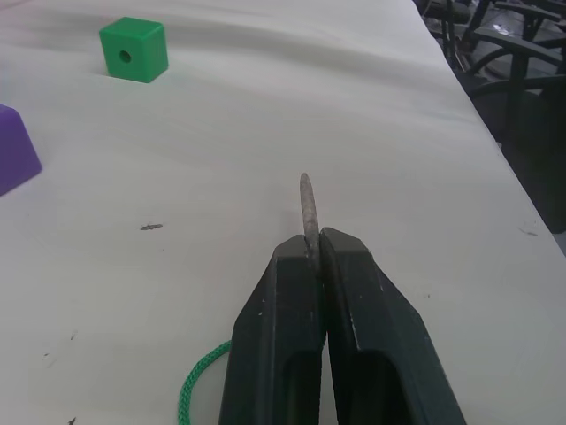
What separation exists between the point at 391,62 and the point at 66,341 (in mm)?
301

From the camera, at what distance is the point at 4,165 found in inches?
5.12

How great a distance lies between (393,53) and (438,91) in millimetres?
82

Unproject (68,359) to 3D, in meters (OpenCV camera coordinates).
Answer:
(-0.057, 0.040, 0.091)

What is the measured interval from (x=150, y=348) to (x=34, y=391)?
0.028 metres

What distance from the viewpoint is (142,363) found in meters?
0.093

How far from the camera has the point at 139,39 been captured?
0.199 metres

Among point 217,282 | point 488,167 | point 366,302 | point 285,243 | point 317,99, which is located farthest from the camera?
point 317,99

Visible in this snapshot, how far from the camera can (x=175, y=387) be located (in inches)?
3.49

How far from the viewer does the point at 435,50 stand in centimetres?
34.1

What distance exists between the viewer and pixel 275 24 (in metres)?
0.344

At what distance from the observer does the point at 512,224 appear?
6.03 inches

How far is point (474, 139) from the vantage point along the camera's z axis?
20.8 centimetres

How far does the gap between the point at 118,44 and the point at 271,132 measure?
0.108 m

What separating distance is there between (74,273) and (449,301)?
125 mm

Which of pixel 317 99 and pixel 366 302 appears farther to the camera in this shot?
pixel 317 99

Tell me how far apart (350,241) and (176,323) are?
0.187ft

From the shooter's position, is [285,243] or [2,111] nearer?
[285,243]

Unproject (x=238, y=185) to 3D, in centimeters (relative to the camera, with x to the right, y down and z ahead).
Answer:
(-2.0, -1.1, 15.2)

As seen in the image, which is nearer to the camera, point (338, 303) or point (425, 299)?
point (338, 303)

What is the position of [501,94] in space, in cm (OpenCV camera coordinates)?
(52.4, -27.7, 82.6)

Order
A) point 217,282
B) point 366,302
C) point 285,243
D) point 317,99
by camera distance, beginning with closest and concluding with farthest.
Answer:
point 366,302 < point 285,243 < point 217,282 < point 317,99

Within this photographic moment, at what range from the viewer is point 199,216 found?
0.136 m
